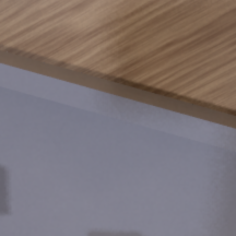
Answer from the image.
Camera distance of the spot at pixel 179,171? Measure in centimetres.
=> Roughly 20.7 centimetres.
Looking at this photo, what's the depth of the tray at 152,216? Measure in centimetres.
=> Somewhere near 21.2 centimetres.
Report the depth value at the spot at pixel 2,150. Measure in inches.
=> Approximately 8.1 inches.
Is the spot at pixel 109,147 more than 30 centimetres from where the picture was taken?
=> No
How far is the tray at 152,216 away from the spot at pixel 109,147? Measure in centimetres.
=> approx 3.4 centimetres
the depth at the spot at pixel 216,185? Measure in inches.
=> Estimated at 8.2 inches.
